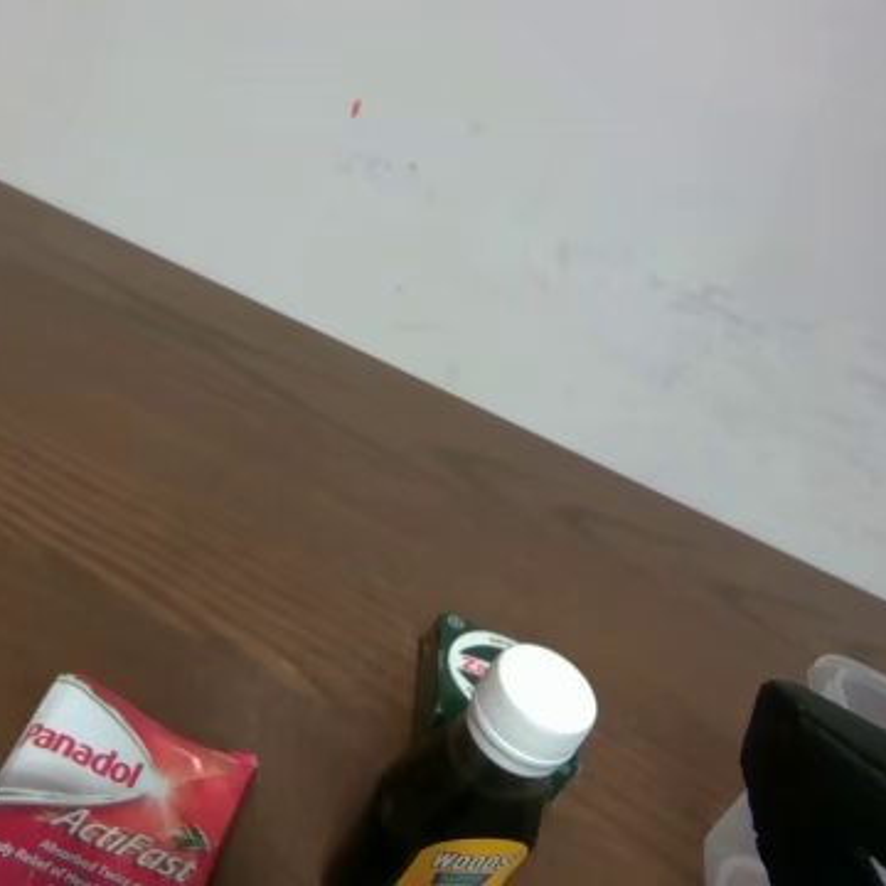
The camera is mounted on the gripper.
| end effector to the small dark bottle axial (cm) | 7.9 |
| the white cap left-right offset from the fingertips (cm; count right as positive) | 4.8 |
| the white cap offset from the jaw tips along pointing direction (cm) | 8.2 |
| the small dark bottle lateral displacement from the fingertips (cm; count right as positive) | 2.8 |
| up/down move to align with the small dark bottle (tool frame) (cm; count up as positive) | -11.6 |
